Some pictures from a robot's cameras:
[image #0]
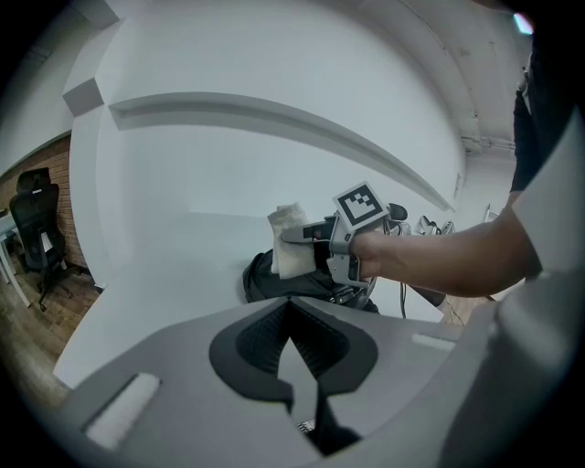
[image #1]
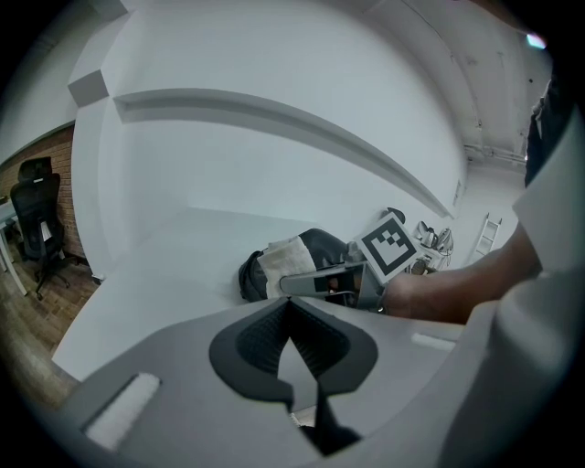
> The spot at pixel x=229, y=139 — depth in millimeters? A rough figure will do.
744
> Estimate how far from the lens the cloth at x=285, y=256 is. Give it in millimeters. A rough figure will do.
210
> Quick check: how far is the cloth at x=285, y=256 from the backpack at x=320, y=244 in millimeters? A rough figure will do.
240
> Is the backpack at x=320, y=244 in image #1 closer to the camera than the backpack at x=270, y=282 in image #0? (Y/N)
N
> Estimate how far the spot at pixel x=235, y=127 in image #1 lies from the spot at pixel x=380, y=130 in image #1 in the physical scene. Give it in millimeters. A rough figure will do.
1097
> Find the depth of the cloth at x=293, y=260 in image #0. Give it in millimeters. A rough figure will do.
272
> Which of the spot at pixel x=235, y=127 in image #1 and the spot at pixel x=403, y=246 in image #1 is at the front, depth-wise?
spot at pixel x=403, y=246 in image #1
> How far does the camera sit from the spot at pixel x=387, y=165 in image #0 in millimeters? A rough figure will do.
1154
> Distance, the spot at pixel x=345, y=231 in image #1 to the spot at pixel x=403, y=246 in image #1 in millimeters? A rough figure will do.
1265
